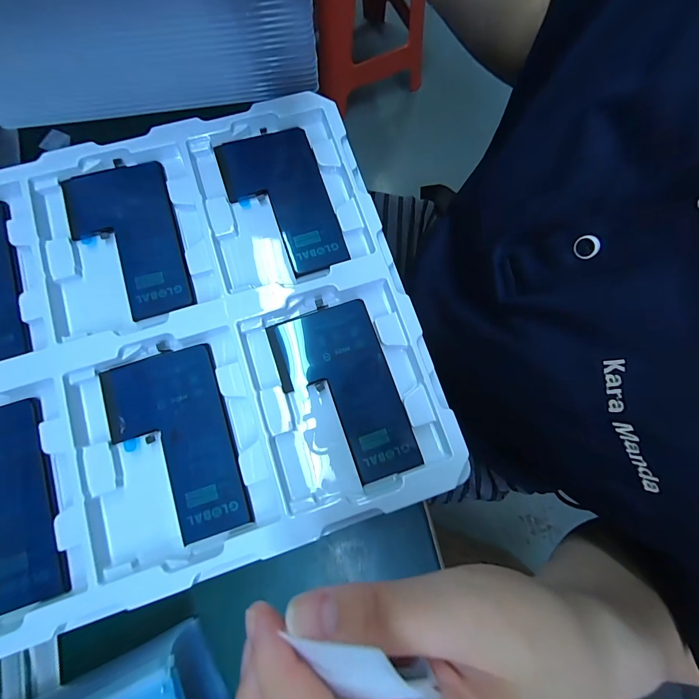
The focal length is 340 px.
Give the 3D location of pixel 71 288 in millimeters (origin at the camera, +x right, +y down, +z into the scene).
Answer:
(-176, -39, 217)

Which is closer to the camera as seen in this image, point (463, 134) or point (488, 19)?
point (488, 19)

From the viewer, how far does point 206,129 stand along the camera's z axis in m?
0.236

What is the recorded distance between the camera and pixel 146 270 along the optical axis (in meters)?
0.221

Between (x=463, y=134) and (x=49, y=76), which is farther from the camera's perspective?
(x=463, y=134)

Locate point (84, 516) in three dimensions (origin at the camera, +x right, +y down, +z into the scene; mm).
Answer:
(-145, 91, 188)

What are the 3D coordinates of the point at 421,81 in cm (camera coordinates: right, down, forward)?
(24.0, -89.9, 115.1)

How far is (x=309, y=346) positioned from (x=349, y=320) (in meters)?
0.030

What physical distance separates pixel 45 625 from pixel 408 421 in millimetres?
215

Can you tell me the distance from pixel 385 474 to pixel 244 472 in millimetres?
82

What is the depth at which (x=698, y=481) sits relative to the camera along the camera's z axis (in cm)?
15.5

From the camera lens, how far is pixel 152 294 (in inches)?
8.55

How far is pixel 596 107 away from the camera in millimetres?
174

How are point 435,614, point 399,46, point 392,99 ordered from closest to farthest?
point 435,614 → point 399,46 → point 392,99

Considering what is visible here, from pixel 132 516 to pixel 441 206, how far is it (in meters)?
0.438

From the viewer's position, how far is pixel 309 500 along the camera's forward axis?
0.196m

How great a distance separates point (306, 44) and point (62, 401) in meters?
0.360

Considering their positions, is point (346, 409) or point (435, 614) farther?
point (346, 409)

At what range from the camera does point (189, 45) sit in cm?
30.1

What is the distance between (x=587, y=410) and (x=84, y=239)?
32.4 cm

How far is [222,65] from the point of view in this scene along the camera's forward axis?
323 millimetres

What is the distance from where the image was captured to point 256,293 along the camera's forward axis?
0.706 feet

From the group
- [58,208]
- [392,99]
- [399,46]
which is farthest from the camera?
[392,99]
